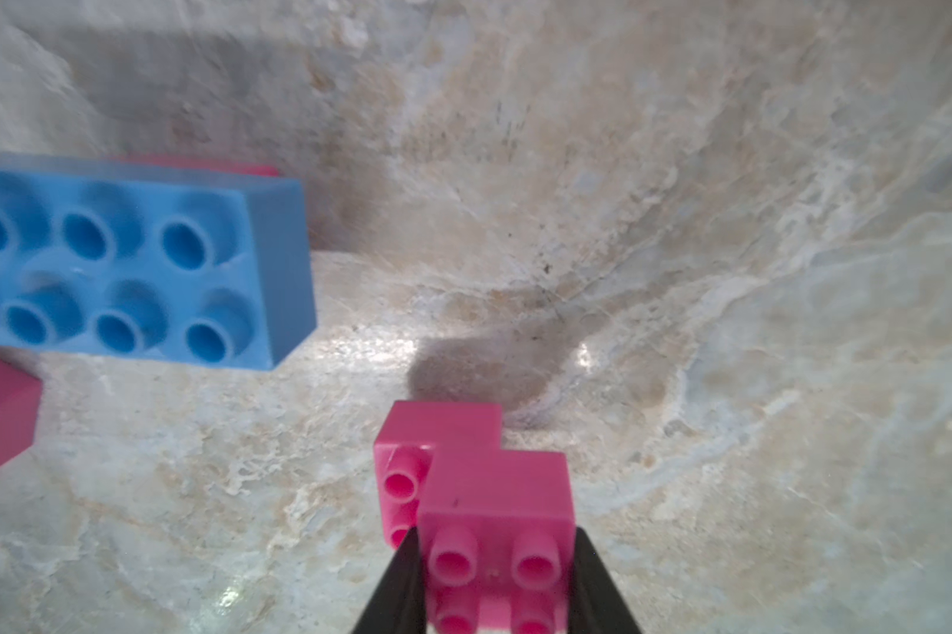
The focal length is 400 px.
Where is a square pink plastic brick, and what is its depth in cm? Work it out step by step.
Pixel: (496, 524)
Endpoints: (420, 543), (573, 551)
Size in pixels = √((573 - 420)² + (551 - 543)²) = 153 px
Actual size ≈ 3.1 cm
Distance from the camera = focal length × actual size / size in pixels = 400 × 3.1 / 153 = 8.1 cm
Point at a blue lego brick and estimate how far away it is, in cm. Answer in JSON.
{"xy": [124, 259], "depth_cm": 6.6}
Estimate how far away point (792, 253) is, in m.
0.10
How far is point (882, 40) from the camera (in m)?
0.08
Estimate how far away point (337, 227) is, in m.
0.10
